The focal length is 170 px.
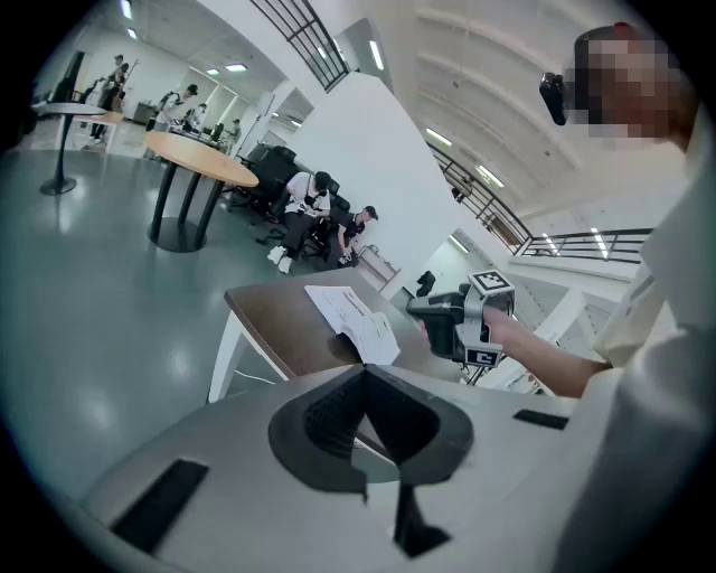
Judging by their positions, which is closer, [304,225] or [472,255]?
[304,225]

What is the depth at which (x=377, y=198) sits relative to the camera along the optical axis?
271.4 centimetres

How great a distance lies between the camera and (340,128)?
265.8 cm

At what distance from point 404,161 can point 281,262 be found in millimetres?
2564

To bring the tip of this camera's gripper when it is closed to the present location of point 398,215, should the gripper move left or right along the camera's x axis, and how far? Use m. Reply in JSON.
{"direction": "right", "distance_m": 0.617}

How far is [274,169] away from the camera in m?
2.136

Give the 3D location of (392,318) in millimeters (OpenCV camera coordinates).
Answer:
(157, 175, 847)

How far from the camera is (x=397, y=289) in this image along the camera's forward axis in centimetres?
296.2

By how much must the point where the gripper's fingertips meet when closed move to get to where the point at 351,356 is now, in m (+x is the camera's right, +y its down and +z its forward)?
(-0.034, 0.143, 0.329)

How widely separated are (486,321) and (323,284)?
53.2 centimetres

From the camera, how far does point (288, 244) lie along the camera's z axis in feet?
5.354

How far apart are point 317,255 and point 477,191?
4529mm

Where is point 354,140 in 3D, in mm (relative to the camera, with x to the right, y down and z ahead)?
(-140, -2731, 2640)

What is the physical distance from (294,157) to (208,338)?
2.618 m

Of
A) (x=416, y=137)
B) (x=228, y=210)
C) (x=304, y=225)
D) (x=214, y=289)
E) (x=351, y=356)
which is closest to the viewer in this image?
(x=351, y=356)

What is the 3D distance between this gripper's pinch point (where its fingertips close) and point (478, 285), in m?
0.245

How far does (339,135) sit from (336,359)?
3890mm

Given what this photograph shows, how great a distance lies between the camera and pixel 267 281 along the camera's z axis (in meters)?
1.577

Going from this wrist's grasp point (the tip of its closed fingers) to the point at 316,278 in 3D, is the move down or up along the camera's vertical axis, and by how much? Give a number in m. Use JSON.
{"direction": "up", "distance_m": 0.077}

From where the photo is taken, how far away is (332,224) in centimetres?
249.8

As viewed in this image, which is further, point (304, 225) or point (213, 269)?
point (304, 225)

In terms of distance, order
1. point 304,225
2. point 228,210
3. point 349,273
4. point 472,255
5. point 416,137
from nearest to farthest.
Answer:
1. point 349,273
2. point 304,225
3. point 228,210
4. point 416,137
5. point 472,255

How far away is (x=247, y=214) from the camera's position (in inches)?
88.14

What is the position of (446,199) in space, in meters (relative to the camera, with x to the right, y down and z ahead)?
(1.422, -1.411, 2.477)

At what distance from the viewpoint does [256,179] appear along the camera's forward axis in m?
1.208

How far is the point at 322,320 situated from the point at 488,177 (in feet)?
22.176
